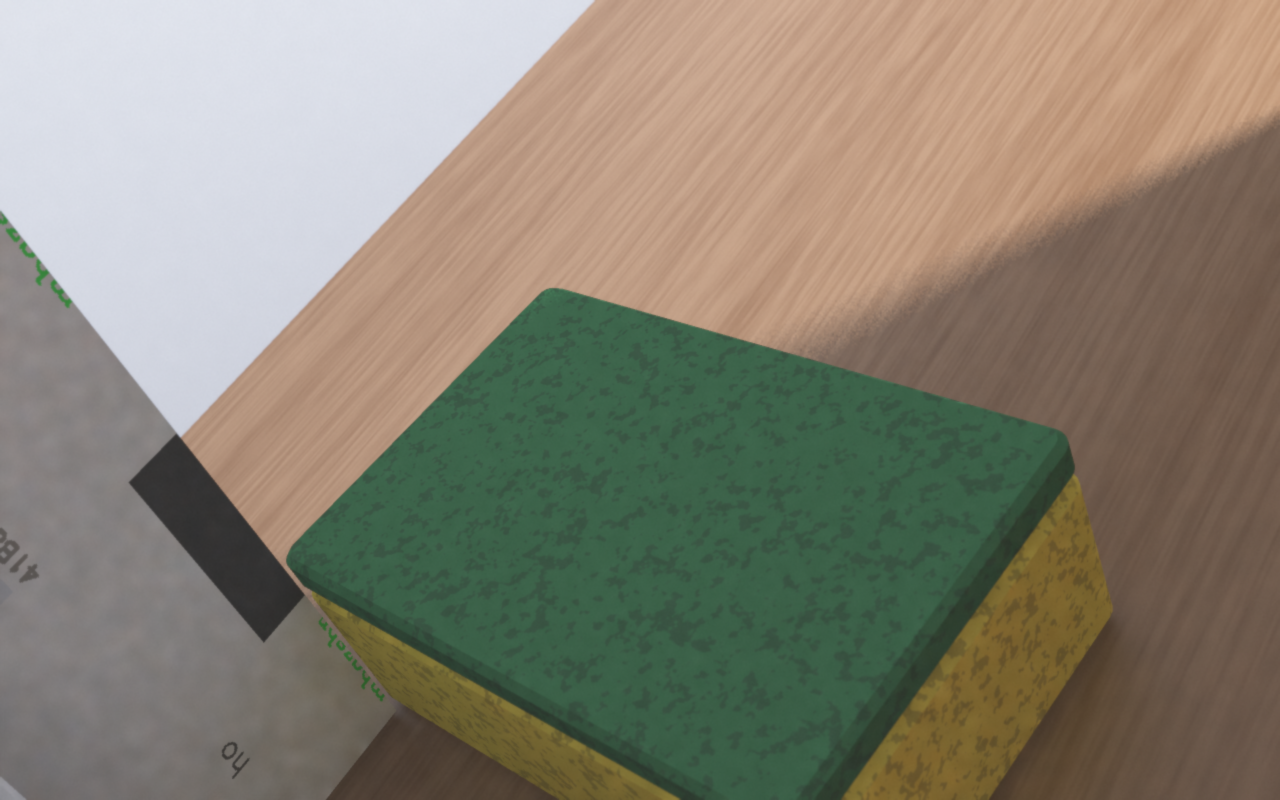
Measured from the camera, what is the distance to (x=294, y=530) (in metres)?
0.261

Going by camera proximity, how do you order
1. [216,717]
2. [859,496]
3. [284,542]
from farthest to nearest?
[284,542] → [216,717] → [859,496]

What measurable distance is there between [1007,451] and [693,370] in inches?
1.80

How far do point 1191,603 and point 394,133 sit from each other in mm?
423

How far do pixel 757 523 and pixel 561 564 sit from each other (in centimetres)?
2.4

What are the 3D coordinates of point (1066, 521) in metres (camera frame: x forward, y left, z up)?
(0.174, -0.048, -0.014)

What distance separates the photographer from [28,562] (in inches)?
6.85

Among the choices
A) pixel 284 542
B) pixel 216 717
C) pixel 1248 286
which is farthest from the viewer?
pixel 284 542

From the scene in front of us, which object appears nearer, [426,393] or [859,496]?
[859,496]

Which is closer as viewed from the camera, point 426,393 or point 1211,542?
point 1211,542

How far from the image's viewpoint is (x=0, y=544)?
0.171 metres

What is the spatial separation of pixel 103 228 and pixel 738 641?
367mm

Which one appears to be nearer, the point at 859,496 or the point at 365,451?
the point at 859,496

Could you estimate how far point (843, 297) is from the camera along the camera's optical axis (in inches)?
9.95

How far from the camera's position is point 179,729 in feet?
0.636

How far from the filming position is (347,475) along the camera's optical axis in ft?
0.876

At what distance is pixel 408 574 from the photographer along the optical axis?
0.193m

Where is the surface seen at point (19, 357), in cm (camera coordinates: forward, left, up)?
(16.9, 6.7, 0.5)

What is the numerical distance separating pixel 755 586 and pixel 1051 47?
15.3cm

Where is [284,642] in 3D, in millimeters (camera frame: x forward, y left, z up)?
(204, 47, -32)

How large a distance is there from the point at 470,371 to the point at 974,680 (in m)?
0.086

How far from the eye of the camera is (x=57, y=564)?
0.177 m

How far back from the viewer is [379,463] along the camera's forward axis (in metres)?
0.211
